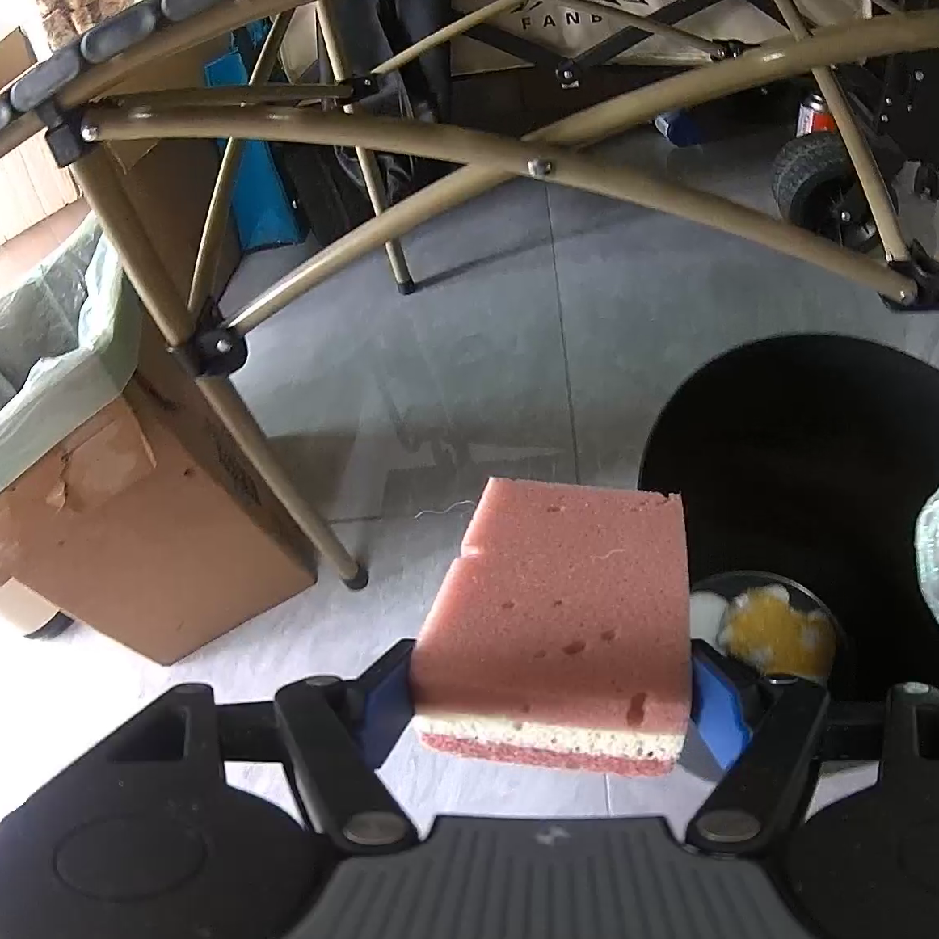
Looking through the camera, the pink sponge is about 154 mm away.
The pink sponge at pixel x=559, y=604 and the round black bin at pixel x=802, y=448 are 264 mm apart.
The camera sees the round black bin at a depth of 359 mm.
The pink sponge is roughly 66 mm across.
